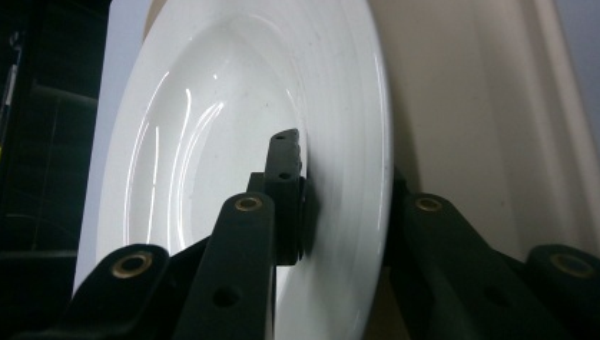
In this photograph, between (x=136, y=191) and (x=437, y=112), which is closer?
(x=437, y=112)

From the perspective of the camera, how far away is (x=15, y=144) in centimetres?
103.7

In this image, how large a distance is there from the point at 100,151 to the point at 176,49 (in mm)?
280

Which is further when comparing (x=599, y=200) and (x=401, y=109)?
(x=401, y=109)

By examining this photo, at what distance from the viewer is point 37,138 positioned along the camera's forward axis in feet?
4.724

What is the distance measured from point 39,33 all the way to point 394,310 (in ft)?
5.371

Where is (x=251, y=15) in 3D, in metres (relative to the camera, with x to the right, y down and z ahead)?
(-0.021, -0.067, 0.133)

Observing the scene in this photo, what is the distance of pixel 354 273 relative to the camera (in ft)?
0.228

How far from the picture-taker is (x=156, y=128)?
197 millimetres

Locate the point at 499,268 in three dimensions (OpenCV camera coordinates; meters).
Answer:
(0.034, 0.017, 0.052)

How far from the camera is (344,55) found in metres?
0.074

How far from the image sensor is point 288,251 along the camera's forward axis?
0.083 metres

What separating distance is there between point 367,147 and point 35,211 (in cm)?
179.6

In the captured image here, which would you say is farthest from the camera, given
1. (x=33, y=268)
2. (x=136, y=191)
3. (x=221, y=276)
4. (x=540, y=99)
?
(x=33, y=268)

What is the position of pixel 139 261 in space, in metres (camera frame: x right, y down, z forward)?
(-0.031, 0.018, 0.061)

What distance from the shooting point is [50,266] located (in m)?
1.375

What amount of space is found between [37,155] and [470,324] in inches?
73.36

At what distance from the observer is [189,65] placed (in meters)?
0.176

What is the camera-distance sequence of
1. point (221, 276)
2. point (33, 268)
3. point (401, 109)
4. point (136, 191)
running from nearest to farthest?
point (221, 276) → point (401, 109) → point (136, 191) → point (33, 268)

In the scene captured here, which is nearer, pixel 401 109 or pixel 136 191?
pixel 401 109

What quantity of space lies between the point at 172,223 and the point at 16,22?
1.614 m

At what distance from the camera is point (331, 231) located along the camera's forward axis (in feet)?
0.255

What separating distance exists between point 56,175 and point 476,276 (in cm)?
184.8
